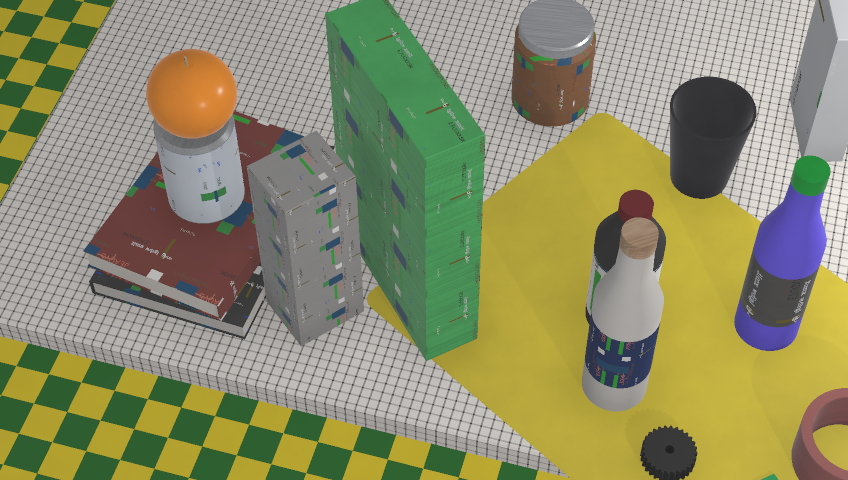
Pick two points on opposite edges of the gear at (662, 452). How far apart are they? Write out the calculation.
True span ~ 4.8 cm
Edge pixels: (641, 448), (695, 458)
Span in the image = sqrt((695 - 641)**2 + (458 - 448)**2) = 55 px
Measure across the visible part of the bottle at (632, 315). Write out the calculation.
True span ~ 5.8 cm
Edge pixels: (592, 308), (660, 320)
Span in the image = sqrt((660 - 592)**2 + (320 - 308)**2) = 69 px
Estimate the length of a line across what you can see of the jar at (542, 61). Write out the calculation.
True span ~ 7.9 cm
Edge pixels: (513, 60), (592, 65)
Span in the image = sqrt((592 - 513)**2 + (65 - 60)**2) = 79 px
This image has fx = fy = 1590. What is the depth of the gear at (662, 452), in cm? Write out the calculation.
Depth = focal length * true span / span in the image = 1590 * 4.8 / 55 = 138.8 cm
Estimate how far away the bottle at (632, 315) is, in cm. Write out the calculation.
Depth = focal length * true span / span in the image = 1590 * 5.8 / 69 = 133.7 cm
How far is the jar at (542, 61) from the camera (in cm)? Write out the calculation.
Depth = focal length * true span / span in the image = 1590 * 7.9 / 79 = 159.0 cm
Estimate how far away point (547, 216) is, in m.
1.585
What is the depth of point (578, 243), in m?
1.564
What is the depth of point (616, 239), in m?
1.396
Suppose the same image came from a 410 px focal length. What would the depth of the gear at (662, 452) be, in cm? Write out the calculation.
Depth = focal length * true span / span in the image = 410 * 4.8 / 55 = 35.8 cm
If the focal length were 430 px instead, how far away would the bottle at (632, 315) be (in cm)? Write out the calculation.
Depth = focal length * true span / span in the image = 430 * 5.8 / 69 = 36.1 cm
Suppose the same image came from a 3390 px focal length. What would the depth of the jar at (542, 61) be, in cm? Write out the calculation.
Depth = focal length * true span / span in the image = 3390 * 7.9 / 79 = 339.0 cm
